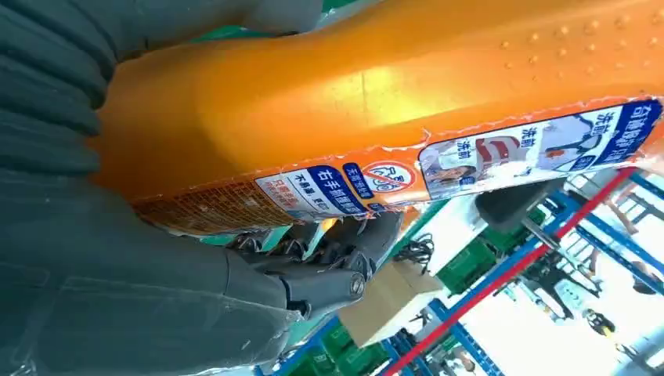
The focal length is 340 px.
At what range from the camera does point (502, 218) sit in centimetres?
91.5

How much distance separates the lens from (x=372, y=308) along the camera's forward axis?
0.84 meters

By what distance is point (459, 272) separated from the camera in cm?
216.7

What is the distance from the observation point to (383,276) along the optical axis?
846 mm

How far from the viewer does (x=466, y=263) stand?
2143mm
